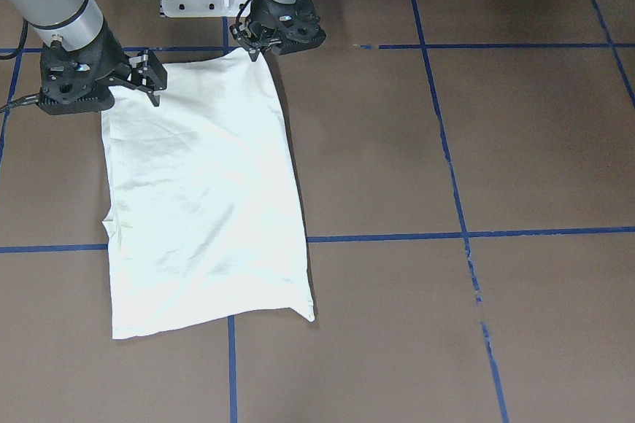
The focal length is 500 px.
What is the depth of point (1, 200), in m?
0.845
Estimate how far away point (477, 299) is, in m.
0.812
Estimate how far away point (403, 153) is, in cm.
91.9
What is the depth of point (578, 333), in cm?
79.7
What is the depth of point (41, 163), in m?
0.880
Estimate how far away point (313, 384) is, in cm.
74.7
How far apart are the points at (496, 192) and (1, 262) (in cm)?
84.2
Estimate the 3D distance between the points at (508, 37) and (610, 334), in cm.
59.4
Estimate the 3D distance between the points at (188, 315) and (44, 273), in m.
0.243
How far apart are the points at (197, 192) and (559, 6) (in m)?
0.871
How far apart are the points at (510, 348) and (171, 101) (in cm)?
69.7
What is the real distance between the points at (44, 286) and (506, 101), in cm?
89.9
